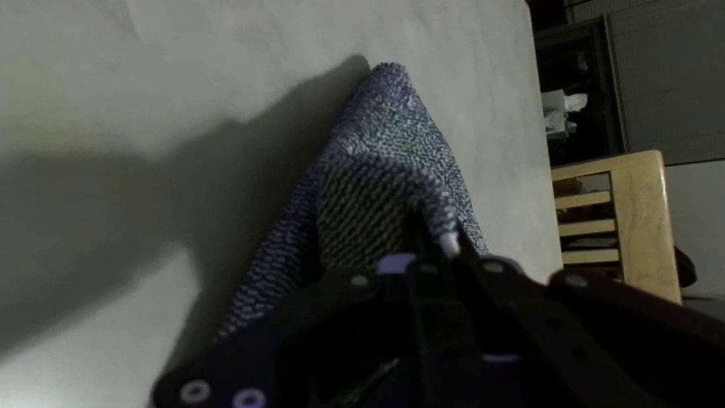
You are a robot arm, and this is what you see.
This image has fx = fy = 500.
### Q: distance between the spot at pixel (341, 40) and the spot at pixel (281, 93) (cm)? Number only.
7.0

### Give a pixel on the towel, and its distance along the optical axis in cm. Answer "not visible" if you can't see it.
(392, 122), 23.9 centimetres

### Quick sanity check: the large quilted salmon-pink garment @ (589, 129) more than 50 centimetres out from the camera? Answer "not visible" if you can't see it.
not visible

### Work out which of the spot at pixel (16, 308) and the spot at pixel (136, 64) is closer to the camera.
spot at pixel (16, 308)

